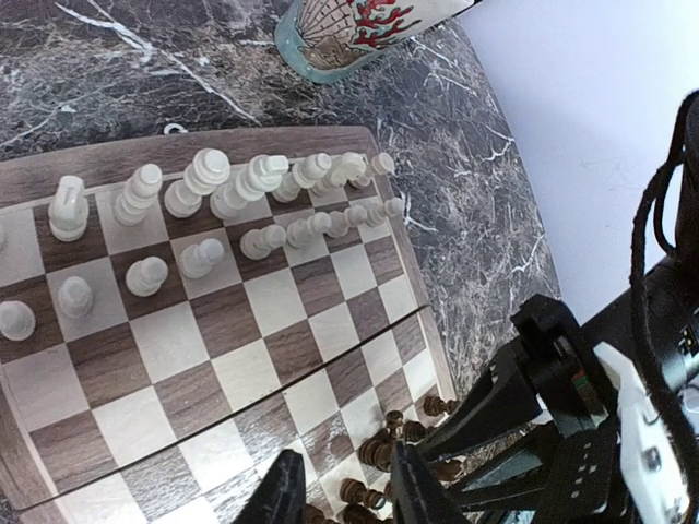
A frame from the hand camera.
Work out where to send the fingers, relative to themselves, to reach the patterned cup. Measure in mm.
left 14, up 138 and forward 218
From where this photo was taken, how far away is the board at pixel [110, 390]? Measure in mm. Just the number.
132
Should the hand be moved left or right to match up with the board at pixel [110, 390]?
left
